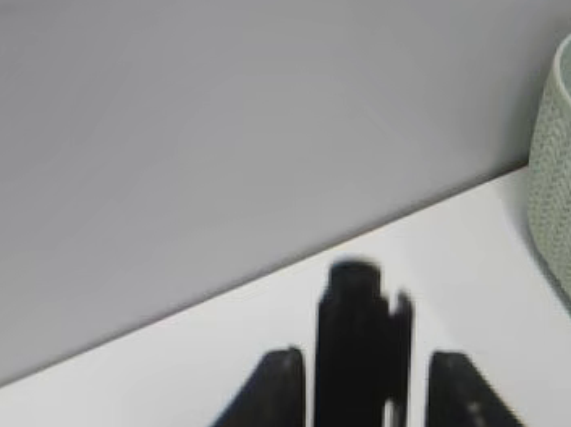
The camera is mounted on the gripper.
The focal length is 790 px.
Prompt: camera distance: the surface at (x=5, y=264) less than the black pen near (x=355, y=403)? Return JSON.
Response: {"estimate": false}

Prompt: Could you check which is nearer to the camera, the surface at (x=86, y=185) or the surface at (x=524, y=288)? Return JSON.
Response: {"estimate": "surface at (x=86, y=185)"}

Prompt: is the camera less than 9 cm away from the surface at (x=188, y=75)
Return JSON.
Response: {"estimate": false}

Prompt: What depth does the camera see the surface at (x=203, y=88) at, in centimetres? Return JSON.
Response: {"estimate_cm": 22.2}

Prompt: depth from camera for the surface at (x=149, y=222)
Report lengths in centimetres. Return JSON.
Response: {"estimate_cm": 25.7}

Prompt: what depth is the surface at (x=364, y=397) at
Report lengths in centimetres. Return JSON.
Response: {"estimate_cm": 11.0}

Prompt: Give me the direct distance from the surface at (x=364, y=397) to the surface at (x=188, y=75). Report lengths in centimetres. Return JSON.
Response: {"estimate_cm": 12.8}

